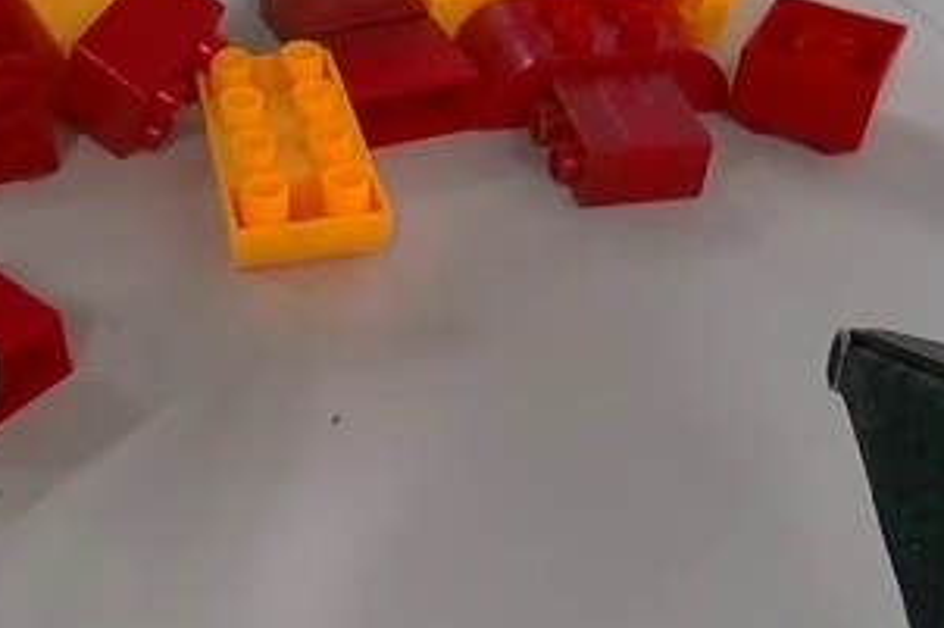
Input: camera to the long yellow-orange brick distance pls
Answer in a sentence.
Output: That's 25.5 cm.
Input: Measured side to side, is the long yellow-orange brick larger than 5 cm? True or false?
Output: false
